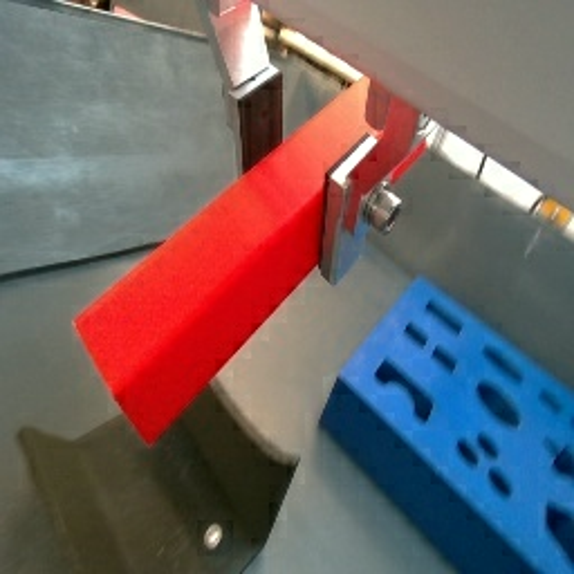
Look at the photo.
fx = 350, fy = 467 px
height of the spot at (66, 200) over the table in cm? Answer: about 3.9 cm
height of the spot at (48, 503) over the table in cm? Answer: about 3.6 cm
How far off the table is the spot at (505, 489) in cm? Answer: about 4.6 cm
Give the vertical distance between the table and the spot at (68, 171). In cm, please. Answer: about 5.4 cm
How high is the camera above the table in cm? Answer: about 23.5 cm
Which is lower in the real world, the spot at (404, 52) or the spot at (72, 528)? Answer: the spot at (72, 528)
